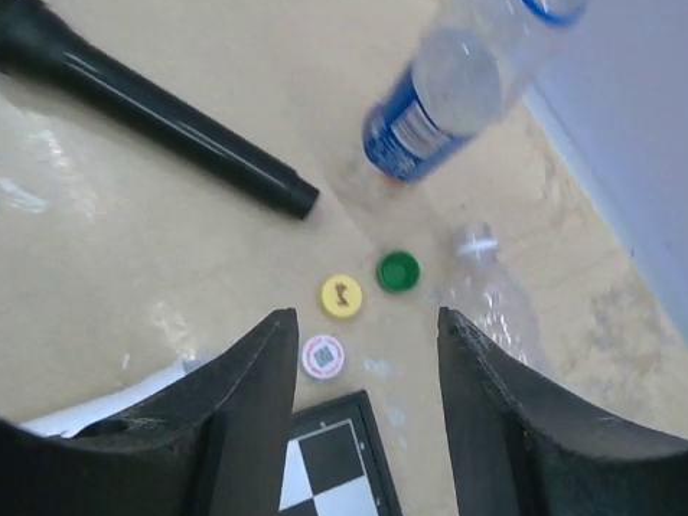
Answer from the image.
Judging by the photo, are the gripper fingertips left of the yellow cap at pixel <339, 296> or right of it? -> right
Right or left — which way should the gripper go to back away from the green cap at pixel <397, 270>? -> left
